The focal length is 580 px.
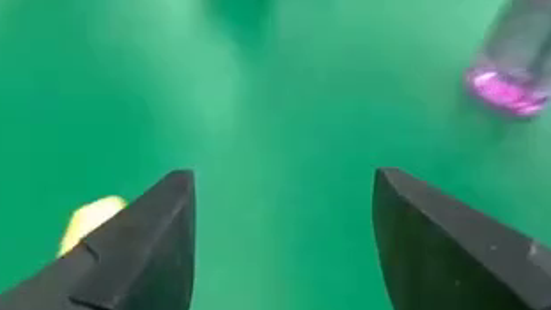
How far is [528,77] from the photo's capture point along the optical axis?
43.3 centimetres

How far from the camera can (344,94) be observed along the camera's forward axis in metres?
0.428

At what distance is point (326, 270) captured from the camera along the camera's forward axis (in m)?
0.316

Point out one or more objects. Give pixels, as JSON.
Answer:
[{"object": "bud", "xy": [91, 224]}]

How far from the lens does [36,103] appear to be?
0.353 metres

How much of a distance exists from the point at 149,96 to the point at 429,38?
265mm

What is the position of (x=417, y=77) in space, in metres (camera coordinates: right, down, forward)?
(0.112, -0.063, 0.463)

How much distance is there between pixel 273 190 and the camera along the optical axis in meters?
0.346

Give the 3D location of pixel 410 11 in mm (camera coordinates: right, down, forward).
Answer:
(125, -135, 536)

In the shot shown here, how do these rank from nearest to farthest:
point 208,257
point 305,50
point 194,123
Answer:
1. point 208,257
2. point 194,123
3. point 305,50

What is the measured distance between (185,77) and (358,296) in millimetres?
192

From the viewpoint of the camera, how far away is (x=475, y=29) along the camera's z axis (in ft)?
1.766

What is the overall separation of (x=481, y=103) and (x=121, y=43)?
282mm

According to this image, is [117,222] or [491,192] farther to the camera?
[491,192]

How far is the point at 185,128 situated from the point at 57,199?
0.095m

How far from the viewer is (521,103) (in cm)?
44.7

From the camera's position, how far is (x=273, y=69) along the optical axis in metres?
0.429

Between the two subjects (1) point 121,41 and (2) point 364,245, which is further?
(1) point 121,41
